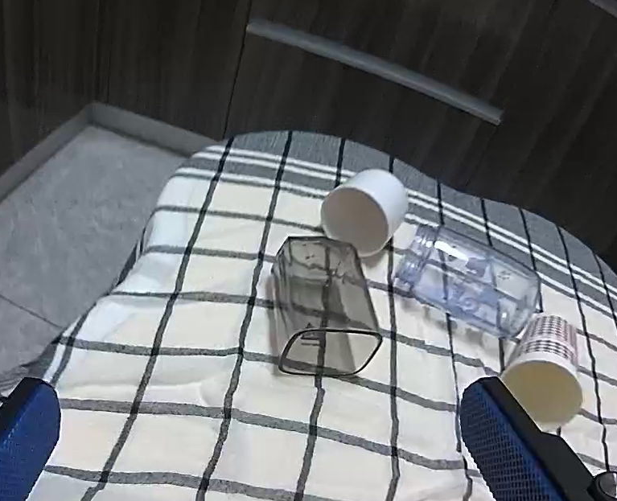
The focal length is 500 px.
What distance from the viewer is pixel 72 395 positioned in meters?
0.287

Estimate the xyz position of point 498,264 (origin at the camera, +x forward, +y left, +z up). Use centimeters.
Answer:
(40.5, -16.4, -1.3)

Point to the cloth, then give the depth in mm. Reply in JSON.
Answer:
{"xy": [186, 461], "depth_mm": 280}

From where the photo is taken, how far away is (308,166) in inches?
21.46

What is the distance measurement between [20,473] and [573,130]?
114.4 centimetres

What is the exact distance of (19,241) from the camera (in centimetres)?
94.8

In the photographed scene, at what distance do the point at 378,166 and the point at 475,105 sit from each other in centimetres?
54.6

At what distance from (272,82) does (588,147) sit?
0.741 metres

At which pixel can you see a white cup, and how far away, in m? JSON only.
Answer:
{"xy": [364, 210], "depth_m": 0.429}

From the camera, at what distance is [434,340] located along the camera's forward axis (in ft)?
1.359

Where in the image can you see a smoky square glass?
[327, 313]

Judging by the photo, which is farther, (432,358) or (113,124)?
(113,124)

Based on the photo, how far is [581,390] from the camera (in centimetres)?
33.1

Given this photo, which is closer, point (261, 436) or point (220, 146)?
point (261, 436)

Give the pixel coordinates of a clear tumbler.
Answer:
[467, 281]

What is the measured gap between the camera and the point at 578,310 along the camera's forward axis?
501 mm

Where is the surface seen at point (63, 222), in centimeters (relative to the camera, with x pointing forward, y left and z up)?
(102.6, 55.1, 6.3)

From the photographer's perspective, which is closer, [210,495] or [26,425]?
[26,425]

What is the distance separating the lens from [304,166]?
543 mm

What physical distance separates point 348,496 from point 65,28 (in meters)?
1.079

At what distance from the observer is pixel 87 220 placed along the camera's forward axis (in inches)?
41.25

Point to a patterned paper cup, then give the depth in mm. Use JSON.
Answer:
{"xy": [545, 373], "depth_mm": 343}
